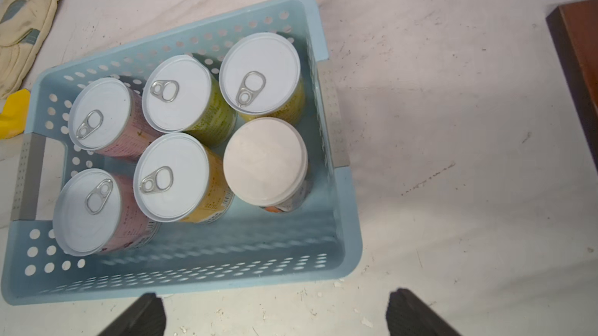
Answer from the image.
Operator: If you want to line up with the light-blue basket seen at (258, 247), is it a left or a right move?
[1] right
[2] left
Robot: 2
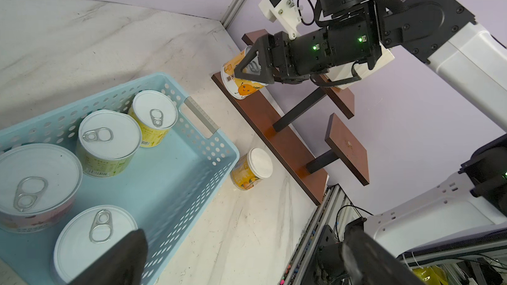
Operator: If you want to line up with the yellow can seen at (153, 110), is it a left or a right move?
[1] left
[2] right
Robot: 1
